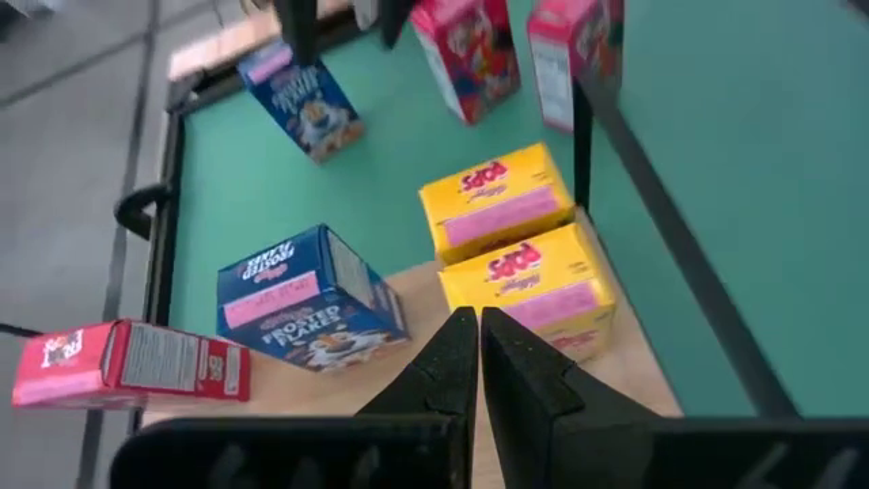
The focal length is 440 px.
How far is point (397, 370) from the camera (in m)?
0.324
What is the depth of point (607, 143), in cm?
39.9
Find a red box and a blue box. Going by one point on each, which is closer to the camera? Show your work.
Red box: pixel (459, 26), depth ≈ 36.9 cm
Blue box: pixel (308, 310), depth ≈ 24.0 cm
Depths: 24.0 < 36.9
Closer: blue box
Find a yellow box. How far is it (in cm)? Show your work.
Pixel: (498, 203)
Edge pixels: (431, 228), (561, 179)
Size in pixels = √((561 - 431)² + (228 - 179)²) = 139 px
True size ≈ 6.7 cm
Distance from the camera = focal length · true size / size in pixels = 440 · 6.7 / 139 = 21.2 cm
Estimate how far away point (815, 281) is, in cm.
30.5
